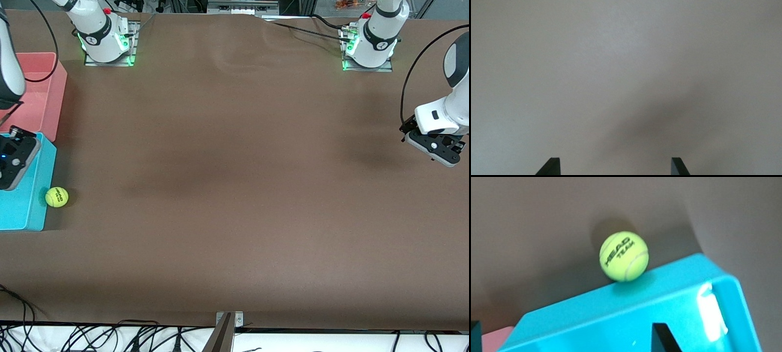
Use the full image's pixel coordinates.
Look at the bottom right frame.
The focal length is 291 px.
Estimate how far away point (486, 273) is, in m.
0.468
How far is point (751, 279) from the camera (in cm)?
43.6
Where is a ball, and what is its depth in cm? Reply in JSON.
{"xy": [624, 256], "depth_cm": 37.5}
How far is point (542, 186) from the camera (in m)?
0.423
